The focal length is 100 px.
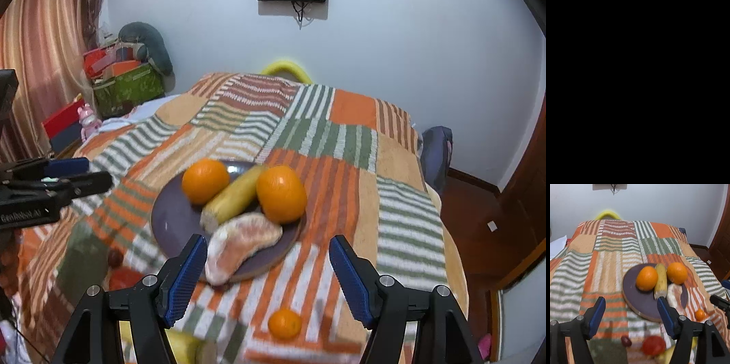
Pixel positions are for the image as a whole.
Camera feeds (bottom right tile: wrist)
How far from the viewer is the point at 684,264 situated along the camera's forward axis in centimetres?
39.0

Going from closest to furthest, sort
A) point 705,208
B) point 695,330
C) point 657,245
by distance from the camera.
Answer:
point 695,330
point 657,245
point 705,208

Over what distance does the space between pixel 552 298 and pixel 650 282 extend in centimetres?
26.3

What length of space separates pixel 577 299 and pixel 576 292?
20mm

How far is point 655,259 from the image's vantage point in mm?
376

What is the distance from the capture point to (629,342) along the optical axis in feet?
0.530

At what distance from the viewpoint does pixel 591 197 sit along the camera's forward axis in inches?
31.78

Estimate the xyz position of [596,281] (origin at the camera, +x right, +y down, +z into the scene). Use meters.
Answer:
(-0.120, 0.021, 0.254)

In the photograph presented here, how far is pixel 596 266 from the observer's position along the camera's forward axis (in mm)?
289

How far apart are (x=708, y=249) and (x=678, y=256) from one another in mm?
2027

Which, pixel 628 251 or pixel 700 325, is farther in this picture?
pixel 628 251

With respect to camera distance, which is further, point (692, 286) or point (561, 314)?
point (692, 286)

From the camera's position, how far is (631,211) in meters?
1.092

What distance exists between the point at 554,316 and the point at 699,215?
6.642ft

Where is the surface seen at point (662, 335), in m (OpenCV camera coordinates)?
(0.055, 0.141, 0.190)

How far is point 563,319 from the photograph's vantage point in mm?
161

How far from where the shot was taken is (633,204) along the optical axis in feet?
3.353
